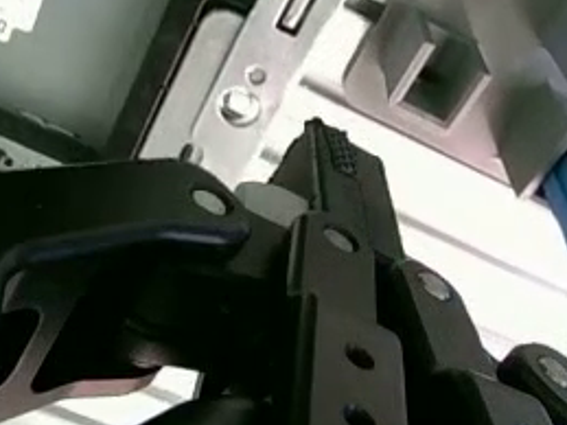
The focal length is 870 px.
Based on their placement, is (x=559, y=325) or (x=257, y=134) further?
(x=559, y=325)

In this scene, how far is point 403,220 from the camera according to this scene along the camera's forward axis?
41.5 cm

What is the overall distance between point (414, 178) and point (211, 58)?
0.221 metres

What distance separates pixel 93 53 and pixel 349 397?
144mm

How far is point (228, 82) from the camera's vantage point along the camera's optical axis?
200 millimetres

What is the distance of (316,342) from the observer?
0.096 m

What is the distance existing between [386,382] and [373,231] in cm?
4.7

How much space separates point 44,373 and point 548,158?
11.07 inches

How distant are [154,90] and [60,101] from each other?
2.9 centimetres

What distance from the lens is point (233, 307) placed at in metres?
0.115

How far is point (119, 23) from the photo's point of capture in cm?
20.6

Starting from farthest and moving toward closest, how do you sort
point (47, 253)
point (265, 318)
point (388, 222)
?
point (388, 222) > point (265, 318) > point (47, 253)

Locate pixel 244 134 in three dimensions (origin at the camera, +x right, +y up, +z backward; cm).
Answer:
(-0.9, 1.8, -20.7)

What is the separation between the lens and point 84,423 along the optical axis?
47.8 cm

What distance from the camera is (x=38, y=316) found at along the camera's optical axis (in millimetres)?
98

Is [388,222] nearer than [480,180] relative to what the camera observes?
Yes

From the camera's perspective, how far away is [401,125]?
15.25 inches

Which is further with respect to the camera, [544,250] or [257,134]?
[544,250]

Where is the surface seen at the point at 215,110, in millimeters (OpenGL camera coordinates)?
(-16, 24, -204)

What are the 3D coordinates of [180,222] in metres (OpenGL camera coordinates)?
(-0.013, -0.001, -0.110)

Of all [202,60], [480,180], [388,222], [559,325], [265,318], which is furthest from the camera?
[559,325]

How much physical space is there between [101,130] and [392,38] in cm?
17.3

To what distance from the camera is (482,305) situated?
439mm
